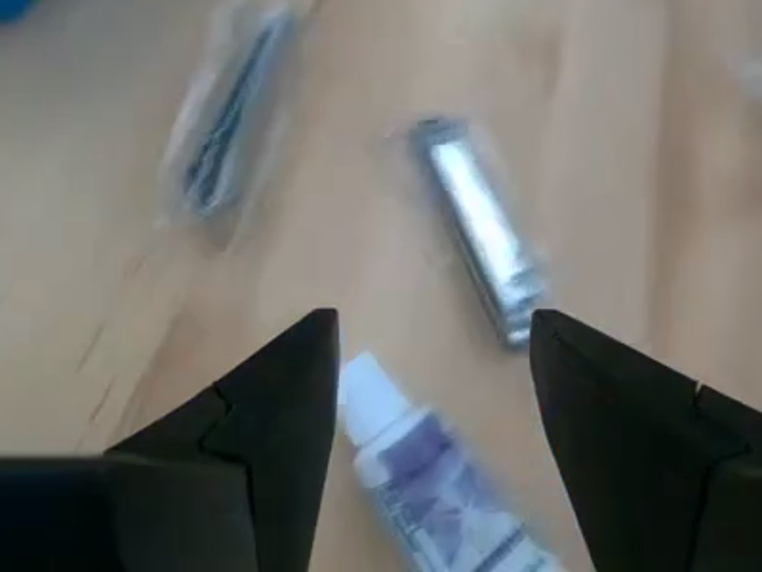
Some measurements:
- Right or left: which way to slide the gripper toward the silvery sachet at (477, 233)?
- Right
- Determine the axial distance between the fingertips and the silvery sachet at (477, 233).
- 7.7 cm
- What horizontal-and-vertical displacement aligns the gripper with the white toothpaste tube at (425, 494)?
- Left: 0.0 cm and down: 4.9 cm
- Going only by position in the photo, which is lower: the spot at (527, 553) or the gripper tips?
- The spot at (527, 553)
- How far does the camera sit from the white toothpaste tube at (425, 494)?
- 14.1 cm
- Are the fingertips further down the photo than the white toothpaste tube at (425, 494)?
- No
